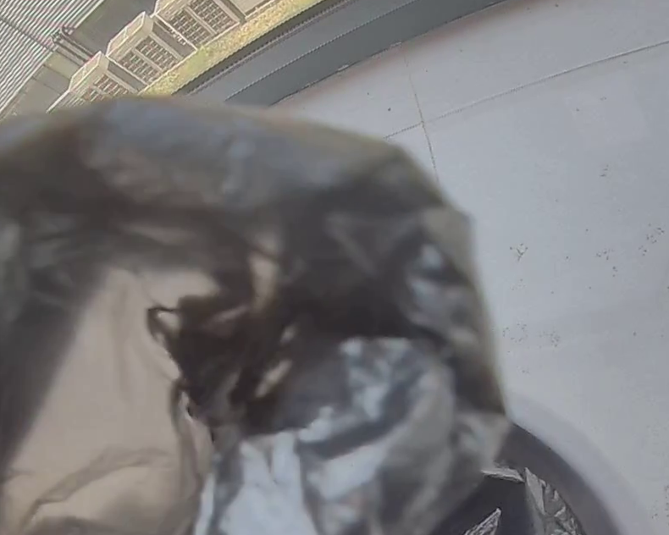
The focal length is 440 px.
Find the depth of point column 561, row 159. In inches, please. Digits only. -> 16
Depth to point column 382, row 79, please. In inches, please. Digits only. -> 22
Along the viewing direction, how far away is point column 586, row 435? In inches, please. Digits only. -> 13
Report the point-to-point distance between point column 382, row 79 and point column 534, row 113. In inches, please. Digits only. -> 8
